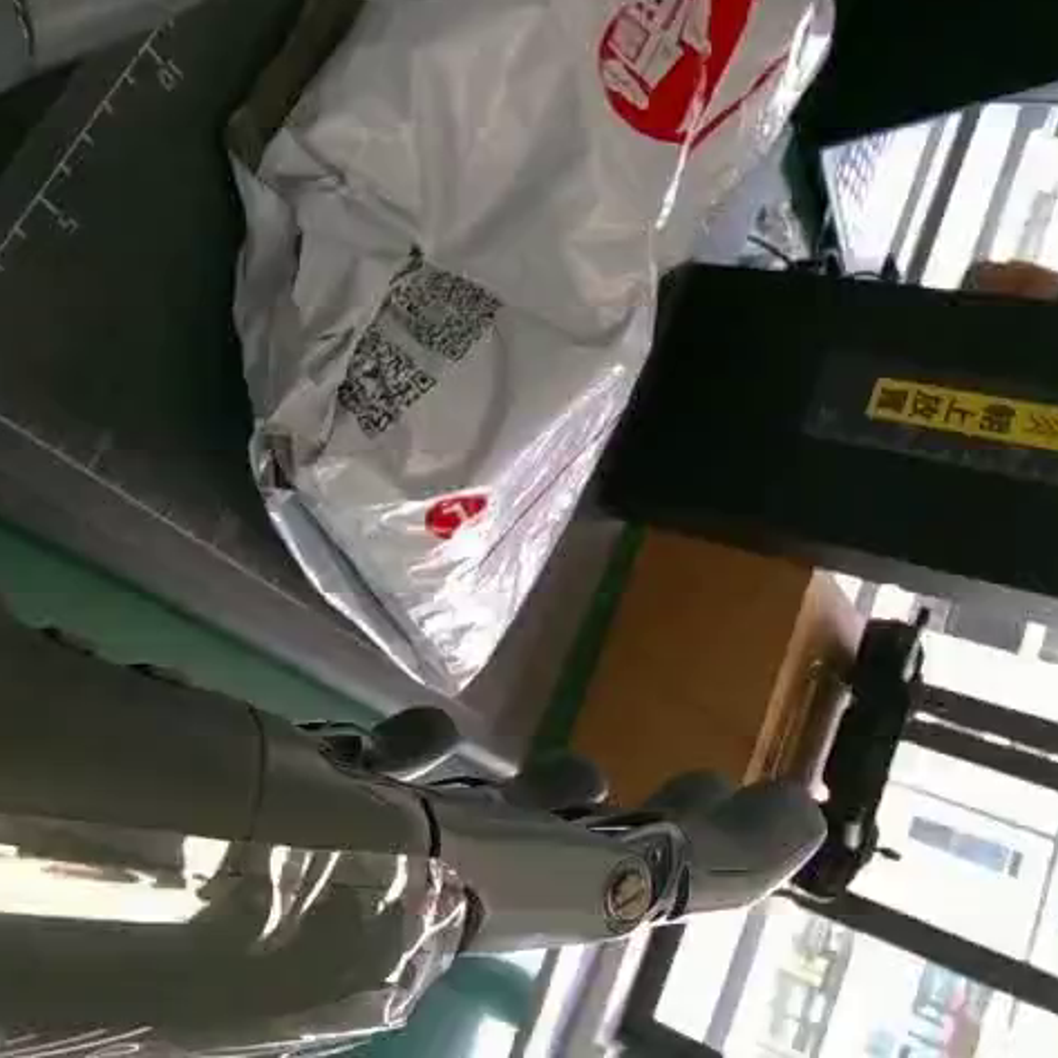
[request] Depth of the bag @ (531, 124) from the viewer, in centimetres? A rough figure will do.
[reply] I'd say 28 centimetres.
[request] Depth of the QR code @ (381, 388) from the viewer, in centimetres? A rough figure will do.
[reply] I'd say 27 centimetres.
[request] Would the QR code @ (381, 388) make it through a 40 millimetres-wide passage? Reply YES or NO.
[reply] YES
